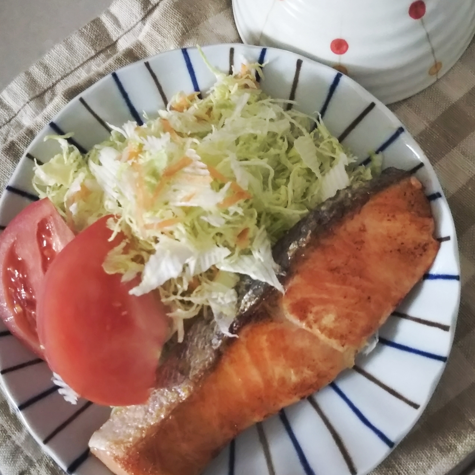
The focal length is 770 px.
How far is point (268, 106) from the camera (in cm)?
34.2
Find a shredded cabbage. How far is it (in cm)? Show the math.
Position in the image: (202, 191)
Edges: (71, 227), (377, 158)
Apparent span = √((377 − 71)² + (227 − 158)²) = 314 px
True span ≈ 13.5 cm
Distance from the camera = focal length × true span ÷ apparent span = 770 × 13.5 ÷ 314 = 33.1 cm
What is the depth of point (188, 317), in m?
0.330
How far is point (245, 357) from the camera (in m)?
0.314
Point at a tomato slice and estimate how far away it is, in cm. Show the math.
Position in the image: (99, 324)
Edges: (72, 242), (126, 404)
Apparent span = √((126 − 72)² + (404 − 242)²) = 171 px
True span ≈ 7.0 cm
Distance from the camera = focal length × true span ÷ apparent span = 770 × 7.0 ÷ 171 = 31.5 cm
